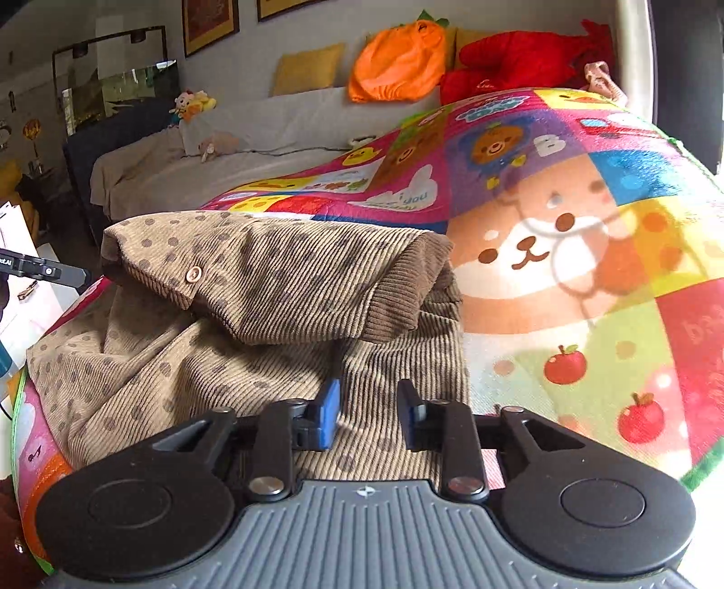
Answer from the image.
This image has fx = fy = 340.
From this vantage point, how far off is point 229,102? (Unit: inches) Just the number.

65.7

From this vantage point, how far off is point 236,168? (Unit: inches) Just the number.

45.7

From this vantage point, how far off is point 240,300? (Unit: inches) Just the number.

8.8

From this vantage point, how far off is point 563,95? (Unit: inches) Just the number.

18.0

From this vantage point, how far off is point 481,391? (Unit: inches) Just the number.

8.0

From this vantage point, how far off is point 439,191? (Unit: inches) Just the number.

18.1

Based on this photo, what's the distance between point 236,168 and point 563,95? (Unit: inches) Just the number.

44.2

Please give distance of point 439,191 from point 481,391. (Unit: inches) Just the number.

13.4

